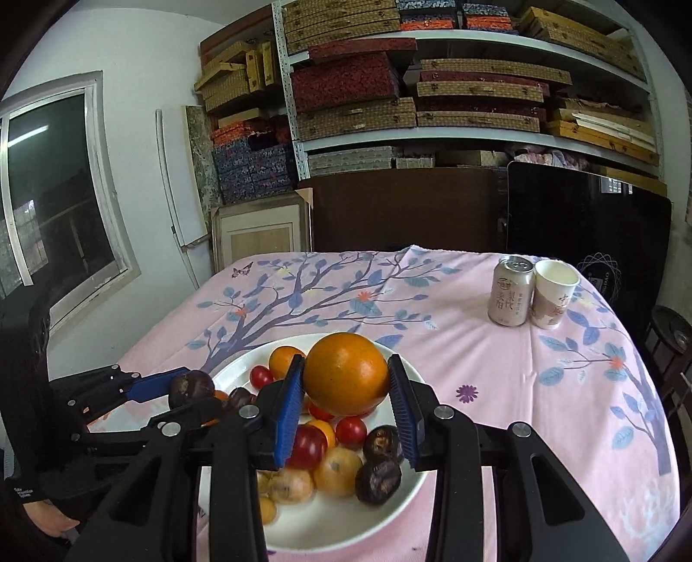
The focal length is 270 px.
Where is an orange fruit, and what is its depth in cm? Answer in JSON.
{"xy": [344, 375], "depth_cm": 10.0}
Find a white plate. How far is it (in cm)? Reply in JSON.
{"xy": [323, 523], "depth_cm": 15.7}
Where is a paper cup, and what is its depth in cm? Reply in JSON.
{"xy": [556, 278], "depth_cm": 28.7}
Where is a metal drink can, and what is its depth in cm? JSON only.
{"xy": [513, 276], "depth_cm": 30.5}
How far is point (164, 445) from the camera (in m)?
0.052
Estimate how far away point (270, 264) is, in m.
0.627
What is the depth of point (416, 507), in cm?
16.5
